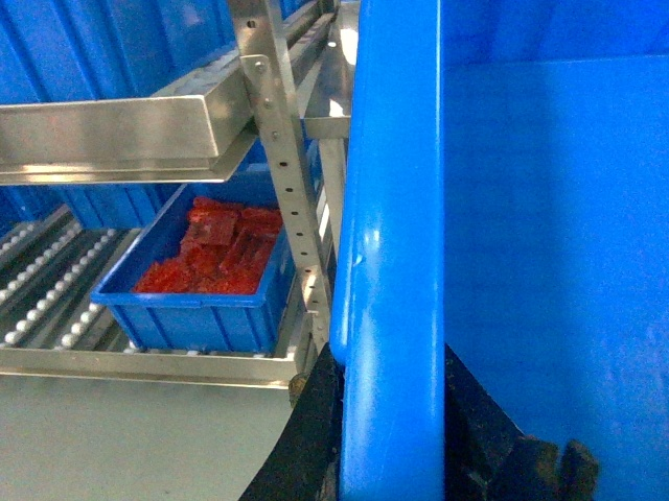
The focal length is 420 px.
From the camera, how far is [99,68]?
0.464 m

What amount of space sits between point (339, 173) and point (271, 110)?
0.647 ft

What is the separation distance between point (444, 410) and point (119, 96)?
21.12 inches

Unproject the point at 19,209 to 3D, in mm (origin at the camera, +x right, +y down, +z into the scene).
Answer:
(-1079, -171, 1396)

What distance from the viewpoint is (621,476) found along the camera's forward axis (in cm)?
18.5

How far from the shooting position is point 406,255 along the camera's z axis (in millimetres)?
72

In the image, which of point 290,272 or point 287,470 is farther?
point 290,272

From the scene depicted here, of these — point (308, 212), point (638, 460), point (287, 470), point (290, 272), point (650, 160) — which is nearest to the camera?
point (287, 470)

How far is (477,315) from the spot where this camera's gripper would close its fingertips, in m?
0.133

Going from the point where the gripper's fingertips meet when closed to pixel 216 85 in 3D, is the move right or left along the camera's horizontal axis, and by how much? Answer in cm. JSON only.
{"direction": "left", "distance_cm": 15.6}

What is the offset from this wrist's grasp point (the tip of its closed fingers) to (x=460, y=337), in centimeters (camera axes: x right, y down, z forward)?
(4.9, 1.6, 11.5)

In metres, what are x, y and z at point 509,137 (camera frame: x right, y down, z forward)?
(0.099, -0.075, 0.256)

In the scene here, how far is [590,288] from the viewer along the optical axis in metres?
0.228

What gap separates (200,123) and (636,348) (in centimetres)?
45.3

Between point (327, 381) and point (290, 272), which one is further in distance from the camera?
point (290, 272)

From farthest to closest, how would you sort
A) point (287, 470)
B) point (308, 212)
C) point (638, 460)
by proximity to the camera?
point (308, 212) → point (638, 460) → point (287, 470)

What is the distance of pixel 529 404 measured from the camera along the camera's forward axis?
0.202 m

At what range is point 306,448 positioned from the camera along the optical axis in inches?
2.47

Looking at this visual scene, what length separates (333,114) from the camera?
65.4 cm

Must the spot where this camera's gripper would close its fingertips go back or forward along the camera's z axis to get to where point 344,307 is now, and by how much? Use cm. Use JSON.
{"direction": "back", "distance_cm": 2.8}

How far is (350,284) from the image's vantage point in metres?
0.072

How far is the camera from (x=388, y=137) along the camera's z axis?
0.079 metres

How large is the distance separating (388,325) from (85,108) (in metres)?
0.539

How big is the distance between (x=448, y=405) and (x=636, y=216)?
22.4 cm

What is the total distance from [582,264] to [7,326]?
1.311 meters

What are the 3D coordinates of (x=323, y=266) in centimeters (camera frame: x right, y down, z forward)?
(-4.2, 1.1, 81.3)
